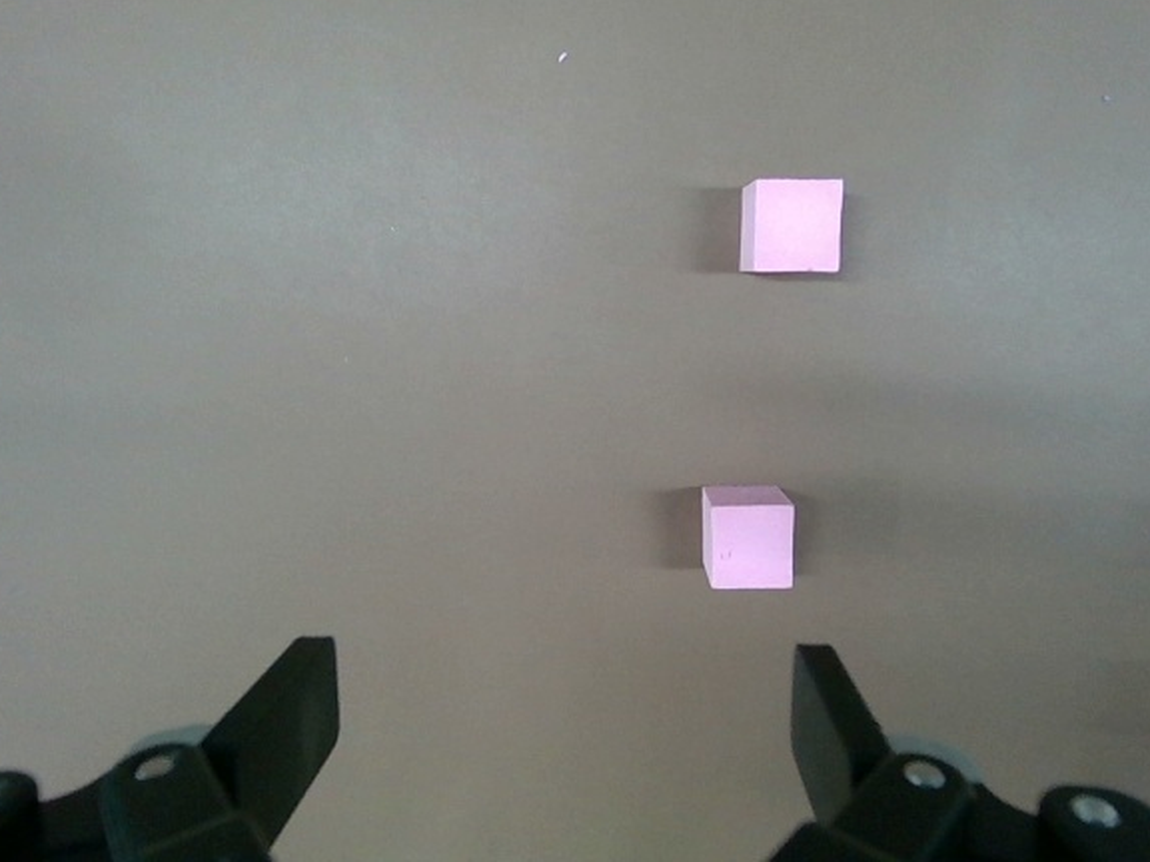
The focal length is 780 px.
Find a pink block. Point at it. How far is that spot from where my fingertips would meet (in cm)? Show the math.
Where the fingertips would meet: at (566, 684), depth ≈ 16.4 cm
Pink block: at (789, 214), depth ≈ 53.0 cm
Forward = object depth − fingertip depth = 53.0 − 16.4 = 36.6 cm
Right of the fingertips ≈ 13.0 cm
Down from the fingertips ≈ -18.4 cm
Total distance = √(forward² + right² + down²) = √(36.6² + 13.0² + (-18.4)²) = 43.0 cm
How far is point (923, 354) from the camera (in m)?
0.603
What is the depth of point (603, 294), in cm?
59.7
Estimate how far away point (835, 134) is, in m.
0.580
